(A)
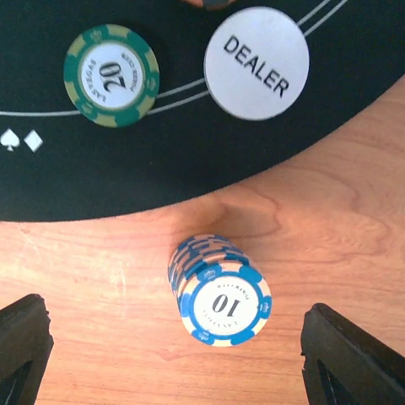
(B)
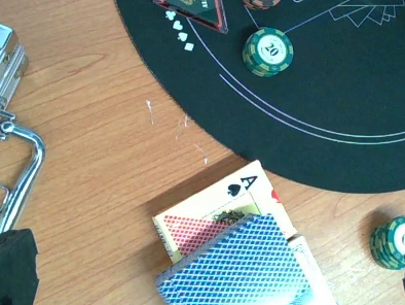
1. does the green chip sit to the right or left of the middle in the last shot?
Right.
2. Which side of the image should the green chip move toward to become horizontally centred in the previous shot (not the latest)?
Right.
